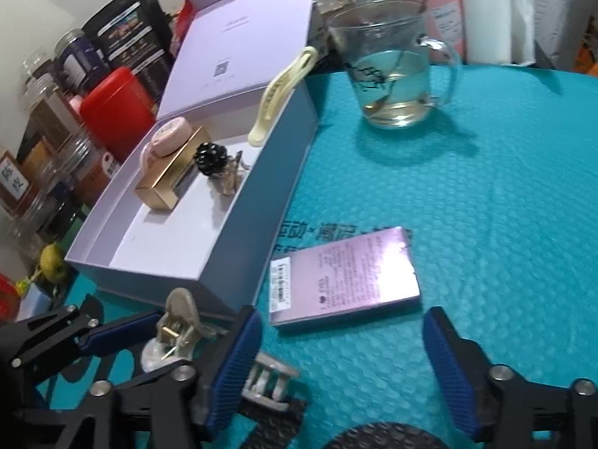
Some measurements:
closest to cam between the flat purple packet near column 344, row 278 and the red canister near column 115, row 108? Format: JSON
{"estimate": "flat purple packet"}
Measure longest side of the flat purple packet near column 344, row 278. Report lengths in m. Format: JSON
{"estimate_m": 0.089}
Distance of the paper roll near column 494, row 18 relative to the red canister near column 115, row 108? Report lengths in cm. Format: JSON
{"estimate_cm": 48.6}
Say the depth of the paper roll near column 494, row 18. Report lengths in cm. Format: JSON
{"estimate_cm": 25.8}
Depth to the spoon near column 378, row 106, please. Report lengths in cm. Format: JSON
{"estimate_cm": 26.1}
